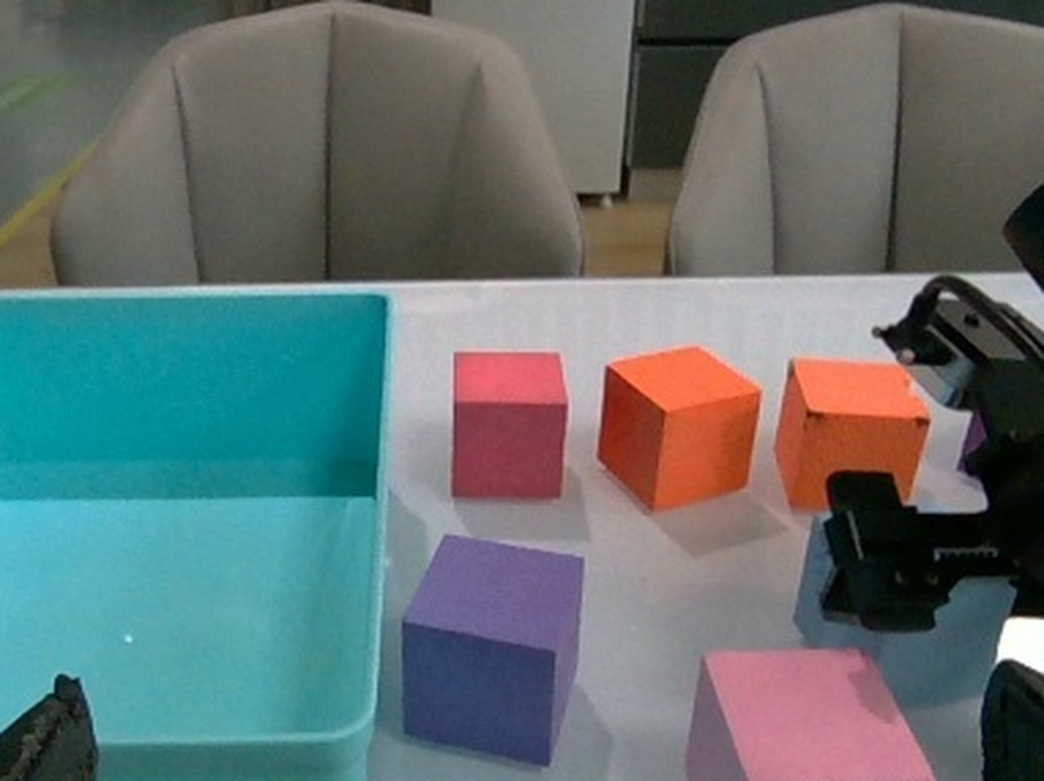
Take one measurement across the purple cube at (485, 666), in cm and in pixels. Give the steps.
Actual size ≈ 8.1 cm
Edge pixels: (471, 750), (507, 545)
Size in pixels = √((507 − 471)² + (750 − 545)²) = 208 px
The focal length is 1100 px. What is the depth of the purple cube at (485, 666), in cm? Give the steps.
Depth = focal length × actual size / size in pixels = 1100 × 8.1 / 208 = 42.8 cm
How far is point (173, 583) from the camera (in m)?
0.524
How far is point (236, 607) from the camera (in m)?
0.507
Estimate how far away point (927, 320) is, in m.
0.403
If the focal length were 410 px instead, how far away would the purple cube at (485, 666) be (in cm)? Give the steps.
Depth = focal length × actual size / size in pixels = 410 × 8.1 / 208 = 16.0 cm
